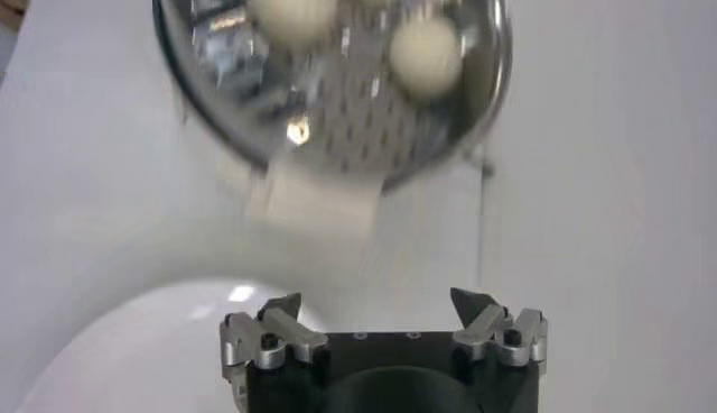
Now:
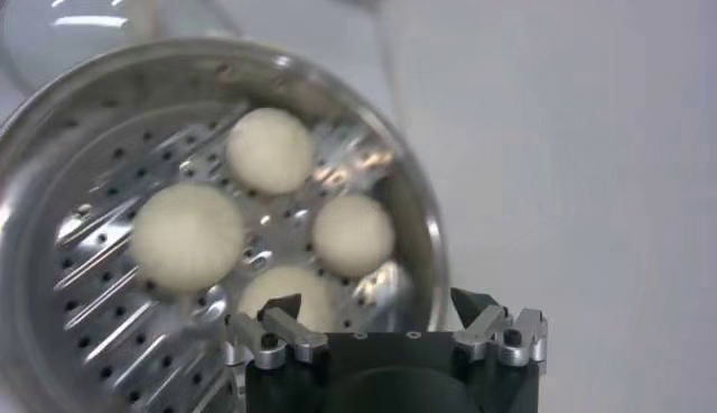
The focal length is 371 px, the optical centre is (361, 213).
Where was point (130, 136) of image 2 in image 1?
out of view
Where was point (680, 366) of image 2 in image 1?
[698, 249]
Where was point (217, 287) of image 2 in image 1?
[305, 53]
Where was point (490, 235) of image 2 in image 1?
[551, 127]
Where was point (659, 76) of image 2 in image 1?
out of view
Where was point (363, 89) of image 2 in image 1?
out of view
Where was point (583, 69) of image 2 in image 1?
out of view
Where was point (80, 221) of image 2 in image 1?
out of view
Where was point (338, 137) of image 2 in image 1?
out of view
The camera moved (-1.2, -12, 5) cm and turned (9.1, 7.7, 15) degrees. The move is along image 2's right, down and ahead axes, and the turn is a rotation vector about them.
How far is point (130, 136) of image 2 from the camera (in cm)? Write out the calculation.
Match in image 1: out of view, so can't triangulate
Depth: about 28.0 cm
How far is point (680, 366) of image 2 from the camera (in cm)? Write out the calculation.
Match in image 1: (698, 249)
Lens distortion: small
With the camera's turn undone = (698, 249) rotated by (-9.1, -7.7, -15) degrees = (625, 227)
Parallax in y = 227 - 366 = -139 px
Pixels from centre = 227 - 213 = 14 px
Depth = (focal length * move down - pixels from centre * move ahead) / parallax = (371 * (-12) - 14 * 5) / (-139) = (-4452 - 70) / (-139) = -4522 / (-139) = 32.5 cm
